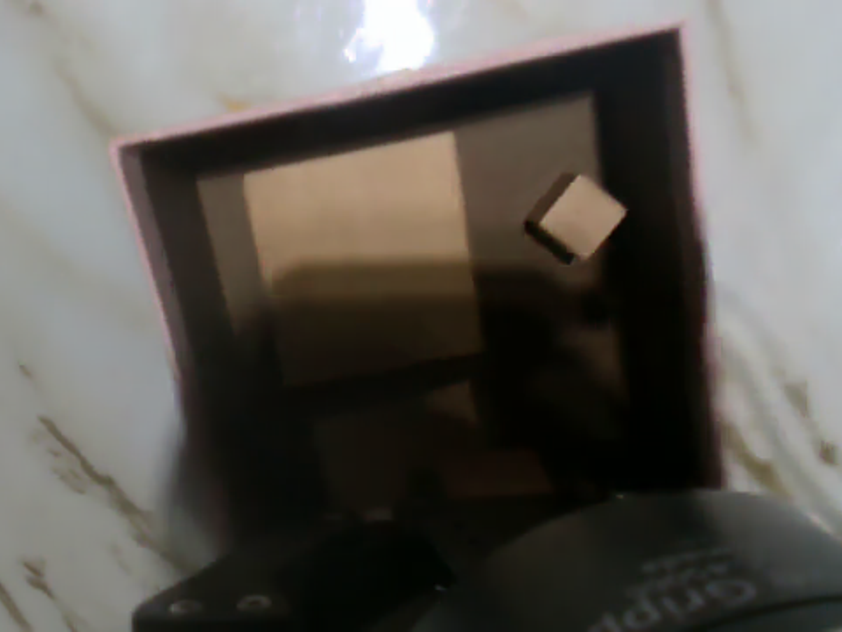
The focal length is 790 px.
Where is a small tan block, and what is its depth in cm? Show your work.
Pixel: (576, 216)
Edges: (547, 195), (603, 241)
Span in pixels = √((603 − 547)² + (241 − 195)²) = 72 px
Actual span ≈ 2.3 cm
Depth = focal length × actual span / span in pixels = 790 × 2.3 / 72 = 25.2 cm
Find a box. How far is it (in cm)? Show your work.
Pixel: (374, 309)
Edges: (166, 316), (703, 255)
Span in pixels = √((703 − 166)² + (316 − 255)²) = 540 px
Actual span ≈ 14.6 cm
Depth = focal length × actual span / span in pixels = 790 × 14.6 / 540 = 21.4 cm
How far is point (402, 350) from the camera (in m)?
0.223
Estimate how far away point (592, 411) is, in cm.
29.5
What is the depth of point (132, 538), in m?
0.306
